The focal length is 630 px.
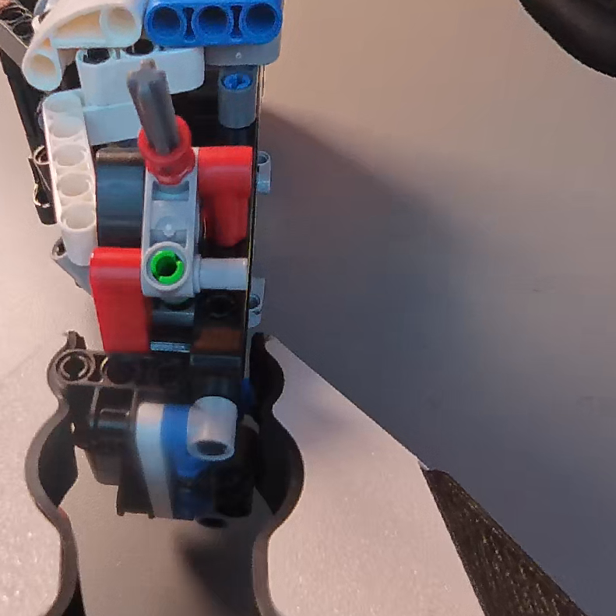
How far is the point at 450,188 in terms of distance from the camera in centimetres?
27.4

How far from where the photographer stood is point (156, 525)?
163 millimetres

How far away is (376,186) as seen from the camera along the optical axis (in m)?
0.271

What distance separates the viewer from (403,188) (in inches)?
10.69

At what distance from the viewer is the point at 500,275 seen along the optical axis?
0.245 metres
